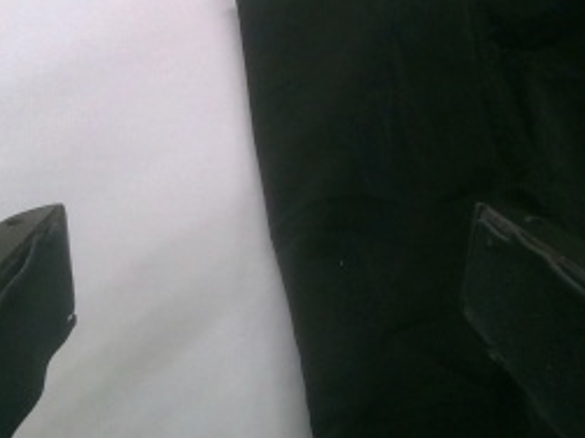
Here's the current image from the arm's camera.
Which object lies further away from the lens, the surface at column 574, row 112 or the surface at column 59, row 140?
The surface at column 574, row 112
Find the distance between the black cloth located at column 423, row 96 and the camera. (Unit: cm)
19.8 centimeters
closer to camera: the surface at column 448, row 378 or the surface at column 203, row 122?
The surface at column 448, row 378
